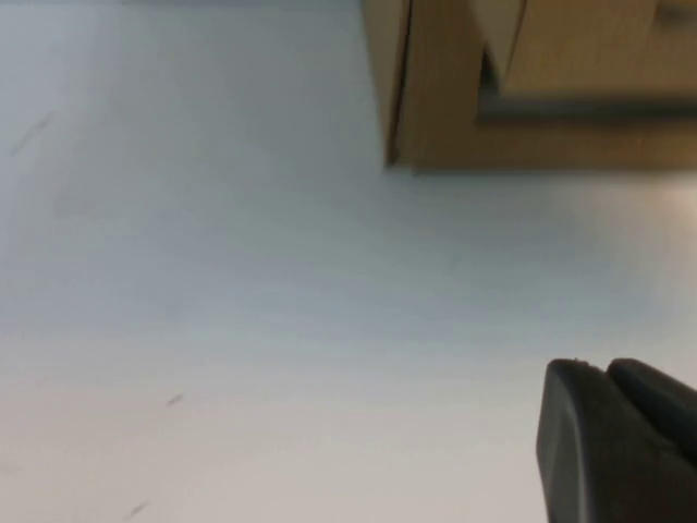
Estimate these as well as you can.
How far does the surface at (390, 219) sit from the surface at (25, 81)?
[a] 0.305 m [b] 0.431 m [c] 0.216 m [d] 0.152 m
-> [a]
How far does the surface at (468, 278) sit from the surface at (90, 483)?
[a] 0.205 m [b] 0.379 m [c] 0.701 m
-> [a]
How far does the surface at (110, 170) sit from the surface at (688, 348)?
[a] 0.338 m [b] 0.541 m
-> [a]
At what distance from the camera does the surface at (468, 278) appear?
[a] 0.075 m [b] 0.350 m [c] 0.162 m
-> [b]
